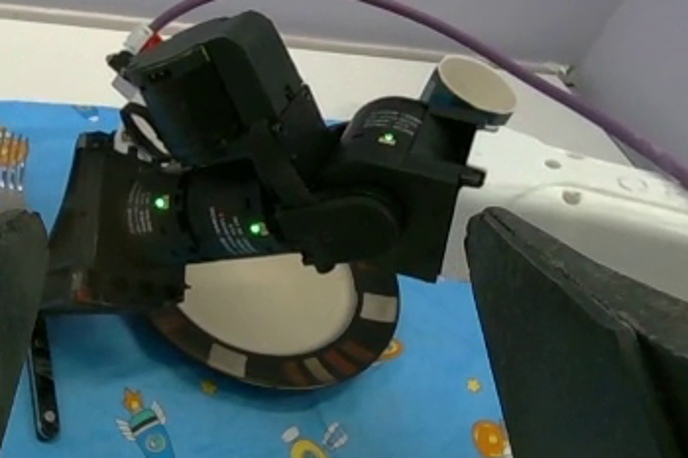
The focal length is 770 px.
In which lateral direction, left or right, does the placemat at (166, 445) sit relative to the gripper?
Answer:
left
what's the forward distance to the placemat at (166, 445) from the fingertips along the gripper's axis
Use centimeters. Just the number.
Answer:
6.5
